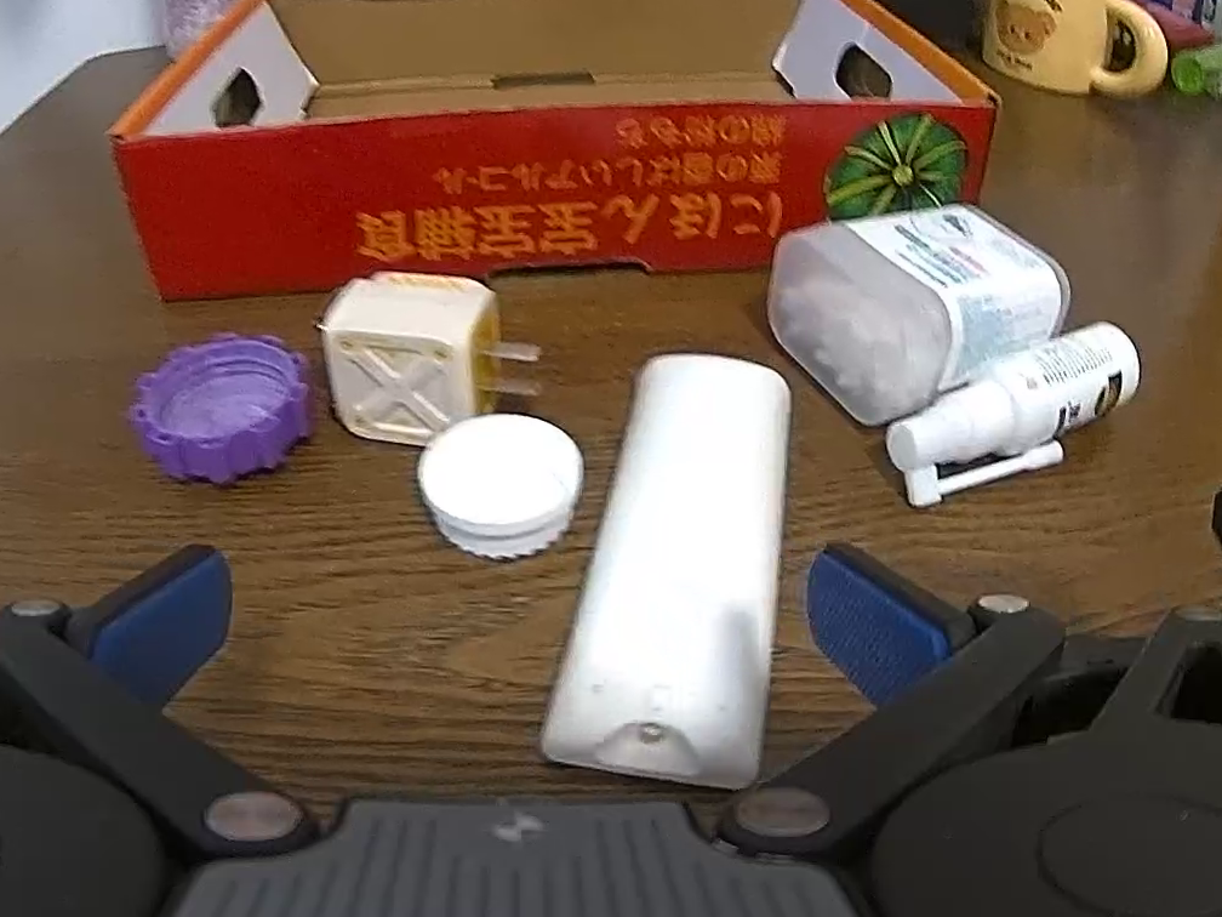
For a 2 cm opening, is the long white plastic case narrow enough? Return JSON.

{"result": false}

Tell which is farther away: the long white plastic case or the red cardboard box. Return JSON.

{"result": "red cardboard box"}

